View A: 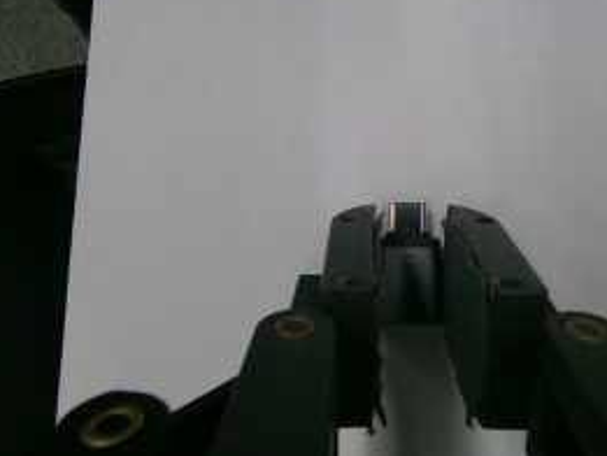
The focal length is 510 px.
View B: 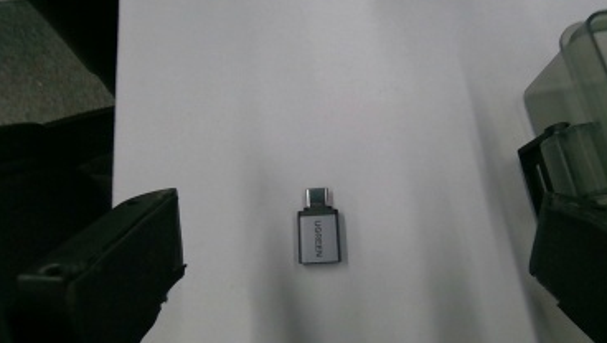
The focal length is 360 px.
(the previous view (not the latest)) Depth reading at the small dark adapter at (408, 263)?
About 9 cm.
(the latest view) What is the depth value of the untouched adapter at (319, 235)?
About 12 cm.
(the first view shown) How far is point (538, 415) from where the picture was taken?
About 7 cm.
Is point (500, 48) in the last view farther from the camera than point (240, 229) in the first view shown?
Yes.
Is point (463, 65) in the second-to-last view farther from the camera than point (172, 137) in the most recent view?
No.
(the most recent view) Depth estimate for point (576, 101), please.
About 10 cm.
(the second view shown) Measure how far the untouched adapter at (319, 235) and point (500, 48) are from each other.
About 11 cm.
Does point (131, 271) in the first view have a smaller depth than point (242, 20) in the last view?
Yes.
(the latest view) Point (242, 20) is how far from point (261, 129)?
About 5 cm.
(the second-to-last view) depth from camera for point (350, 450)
About 11 cm.
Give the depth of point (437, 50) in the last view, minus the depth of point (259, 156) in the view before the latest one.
2 cm.
